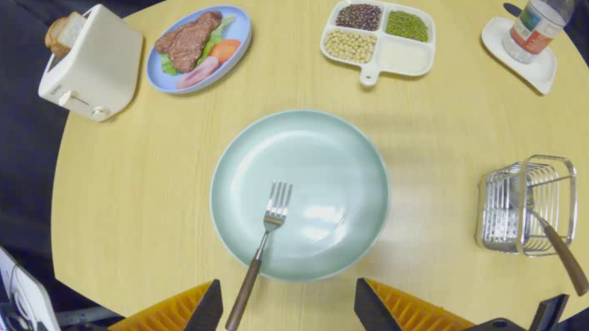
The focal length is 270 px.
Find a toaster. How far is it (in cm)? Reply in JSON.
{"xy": [92, 64], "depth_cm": 28.4}
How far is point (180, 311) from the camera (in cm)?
9.8
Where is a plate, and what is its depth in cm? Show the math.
Pixel: (337, 147)
Edges: (210, 196), (389, 196)
Apparent span = 389 − 210 = 179 px
Actual span ≈ 20.0 cm
Distance from the camera = focal length × actual span / apparent span = 270 × 20.0 / 179 = 30.2 cm
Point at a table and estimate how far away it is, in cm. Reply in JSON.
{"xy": [129, 197], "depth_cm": 35.4}
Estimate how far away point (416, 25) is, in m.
0.32
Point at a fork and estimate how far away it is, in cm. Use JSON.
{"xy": [262, 242], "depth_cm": 28.1}
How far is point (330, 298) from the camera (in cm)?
26.4
